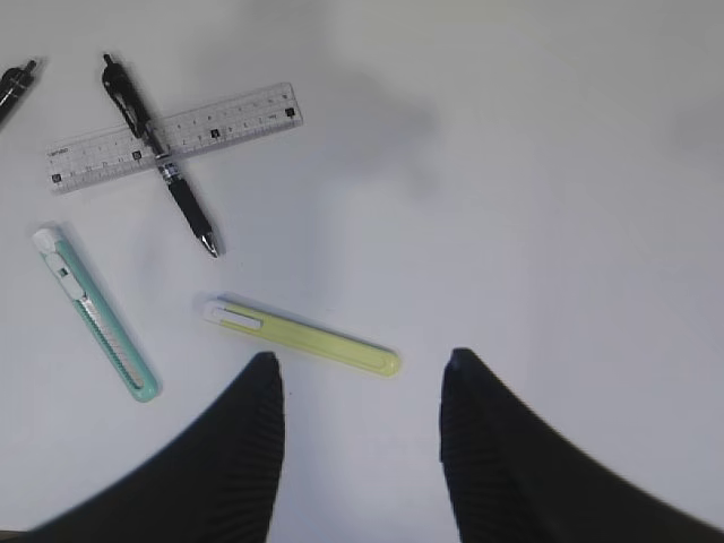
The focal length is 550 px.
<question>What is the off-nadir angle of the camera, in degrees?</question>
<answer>3°.</answer>
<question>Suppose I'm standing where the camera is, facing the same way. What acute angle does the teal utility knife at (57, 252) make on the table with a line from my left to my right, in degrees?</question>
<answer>59°.</answer>
